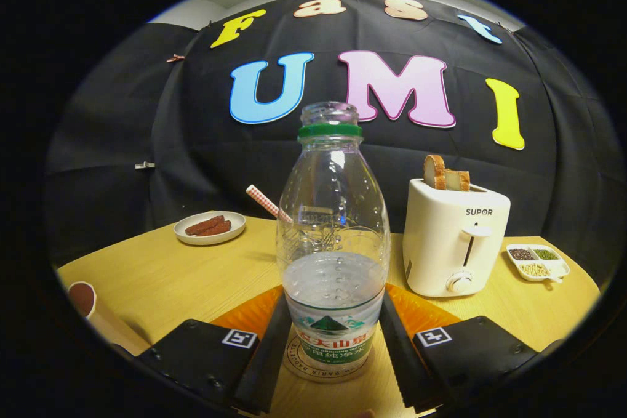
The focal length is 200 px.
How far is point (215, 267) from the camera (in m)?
0.308
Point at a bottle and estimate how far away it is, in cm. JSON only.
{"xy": [332, 220], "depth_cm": 9.2}
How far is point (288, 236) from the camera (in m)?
0.098
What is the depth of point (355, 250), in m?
0.094
